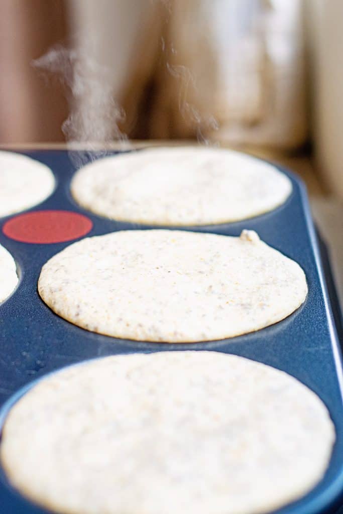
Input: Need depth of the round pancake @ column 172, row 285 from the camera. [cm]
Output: 35.0 cm
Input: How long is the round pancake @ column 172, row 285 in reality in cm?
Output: 10.3 cm
